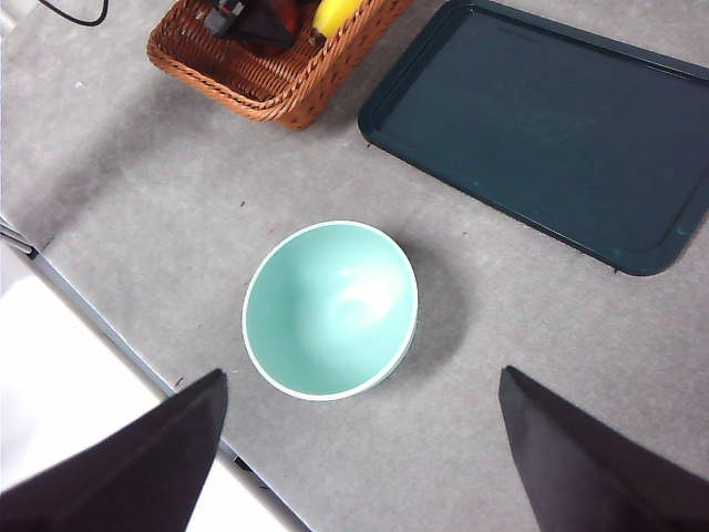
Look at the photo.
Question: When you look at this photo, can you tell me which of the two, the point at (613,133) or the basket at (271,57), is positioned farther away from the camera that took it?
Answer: basket at (271,57)

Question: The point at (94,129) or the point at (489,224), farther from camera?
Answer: point at (94,129)

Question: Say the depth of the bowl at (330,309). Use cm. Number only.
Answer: 37.8

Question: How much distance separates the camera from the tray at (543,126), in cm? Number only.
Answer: 38.1

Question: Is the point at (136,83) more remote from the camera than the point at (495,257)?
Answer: yes

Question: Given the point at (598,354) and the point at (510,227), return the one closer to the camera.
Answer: point at (598,354)

